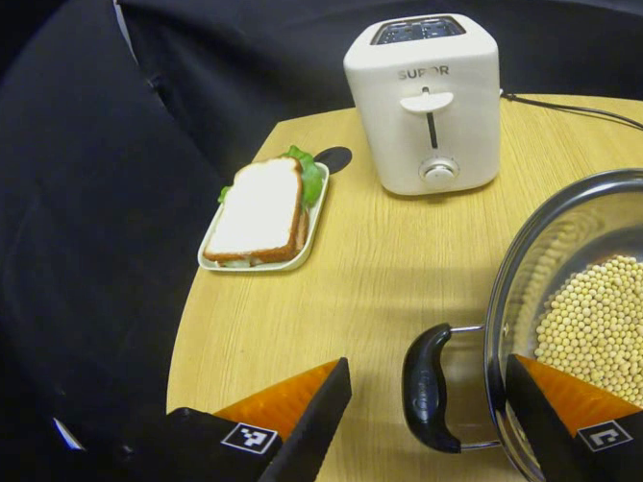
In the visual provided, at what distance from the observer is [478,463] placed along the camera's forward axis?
129 millimetres

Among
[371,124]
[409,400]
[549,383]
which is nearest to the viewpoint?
[549,383]

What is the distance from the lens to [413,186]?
0.856 feet

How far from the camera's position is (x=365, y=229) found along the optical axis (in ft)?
0.913

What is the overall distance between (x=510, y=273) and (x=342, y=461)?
0.606ft

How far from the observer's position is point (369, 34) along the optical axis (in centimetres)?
23.4

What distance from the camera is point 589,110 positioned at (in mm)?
263

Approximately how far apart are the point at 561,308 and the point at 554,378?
105mm

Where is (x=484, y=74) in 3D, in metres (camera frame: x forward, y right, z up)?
(0.159, 0.100, 0.132)

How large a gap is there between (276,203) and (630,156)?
0.396 m

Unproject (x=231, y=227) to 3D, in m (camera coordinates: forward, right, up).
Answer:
(0.301, -0.092, 0.015)

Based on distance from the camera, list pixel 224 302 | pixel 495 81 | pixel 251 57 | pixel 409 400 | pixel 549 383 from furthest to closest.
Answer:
1. pixel 251 57
2. pixel 224 302
3. pixel 495 81
4. pixel 409 400
5. pixel 549 383

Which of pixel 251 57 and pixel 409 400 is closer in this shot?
pixel 409 400

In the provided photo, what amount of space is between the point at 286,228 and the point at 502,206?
0.637ft

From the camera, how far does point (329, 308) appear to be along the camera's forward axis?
244mm

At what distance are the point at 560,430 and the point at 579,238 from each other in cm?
15.9

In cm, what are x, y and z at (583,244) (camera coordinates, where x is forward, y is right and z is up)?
(15.7, 18.0, -0.4)

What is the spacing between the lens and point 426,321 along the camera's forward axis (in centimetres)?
20.6

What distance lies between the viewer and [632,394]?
98 millimetres

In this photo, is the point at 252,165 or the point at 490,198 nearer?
the point at 490,198

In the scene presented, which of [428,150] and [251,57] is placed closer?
[428,150]

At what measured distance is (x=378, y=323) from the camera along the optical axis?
8.65 inches

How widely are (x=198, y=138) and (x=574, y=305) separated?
697 millimetres
